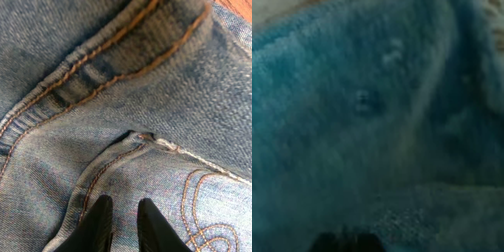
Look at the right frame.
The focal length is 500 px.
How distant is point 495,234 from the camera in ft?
0.353

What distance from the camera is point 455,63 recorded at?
9.9cm

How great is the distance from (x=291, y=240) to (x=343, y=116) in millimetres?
28

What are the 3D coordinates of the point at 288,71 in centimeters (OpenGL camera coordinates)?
(-1.8, 1.1, -9.8)

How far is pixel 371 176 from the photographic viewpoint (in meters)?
0.104

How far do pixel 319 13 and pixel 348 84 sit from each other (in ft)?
0.050

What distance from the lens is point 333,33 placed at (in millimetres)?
96

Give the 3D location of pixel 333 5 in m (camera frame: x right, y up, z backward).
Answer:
(-0.009, 0.024, -0.096)

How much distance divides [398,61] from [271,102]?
2.6 cm

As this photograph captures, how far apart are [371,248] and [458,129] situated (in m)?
0.030

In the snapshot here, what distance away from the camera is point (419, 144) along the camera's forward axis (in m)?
0.102

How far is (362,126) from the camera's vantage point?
10.1 cm

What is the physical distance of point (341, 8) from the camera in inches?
3.78

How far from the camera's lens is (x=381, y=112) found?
0.100 metres

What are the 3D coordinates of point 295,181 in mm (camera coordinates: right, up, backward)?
(-17, -11, -103)

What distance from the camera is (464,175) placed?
104 millimetres
